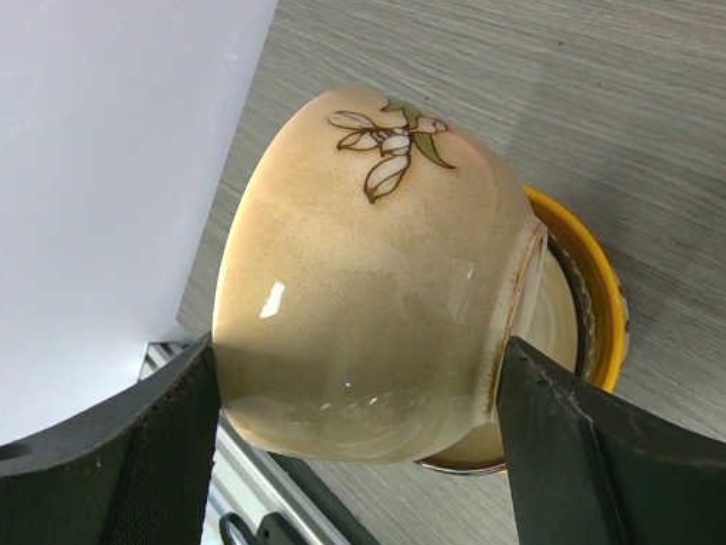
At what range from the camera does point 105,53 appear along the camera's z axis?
1.289 ft

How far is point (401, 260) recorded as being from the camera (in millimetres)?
123

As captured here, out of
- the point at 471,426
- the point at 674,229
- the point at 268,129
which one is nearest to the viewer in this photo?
the point at 471,426

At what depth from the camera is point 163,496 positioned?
0.100 metres

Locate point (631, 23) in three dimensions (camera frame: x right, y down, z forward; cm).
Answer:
(12.8, -11.9, 26.2)

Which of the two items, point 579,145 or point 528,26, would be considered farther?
point 528,26

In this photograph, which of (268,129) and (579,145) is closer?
(579,145)

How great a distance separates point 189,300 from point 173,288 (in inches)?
1.16

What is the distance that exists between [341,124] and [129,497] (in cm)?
9.4

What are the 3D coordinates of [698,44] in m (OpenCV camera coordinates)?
(0.150, -0.102, 0.244)

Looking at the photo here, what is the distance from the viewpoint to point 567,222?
0.210 meters

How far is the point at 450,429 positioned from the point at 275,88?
0.355 meters

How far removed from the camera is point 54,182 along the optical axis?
41.3 cm

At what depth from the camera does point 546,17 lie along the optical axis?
0.952ft

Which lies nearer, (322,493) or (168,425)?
(168,425)

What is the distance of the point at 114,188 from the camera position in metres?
0.444

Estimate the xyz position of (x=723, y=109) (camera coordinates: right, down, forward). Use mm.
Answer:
(157, -70, 236)

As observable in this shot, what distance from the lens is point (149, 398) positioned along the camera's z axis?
10.3cm

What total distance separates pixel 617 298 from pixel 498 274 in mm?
97

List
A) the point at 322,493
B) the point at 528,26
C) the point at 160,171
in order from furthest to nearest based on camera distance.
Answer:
the point at 160,171 > the point at 322,493 > the point at 528,26

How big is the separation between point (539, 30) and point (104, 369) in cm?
46.2

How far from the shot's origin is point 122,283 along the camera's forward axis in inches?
19.32

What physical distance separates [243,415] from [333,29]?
33.0 centimetres
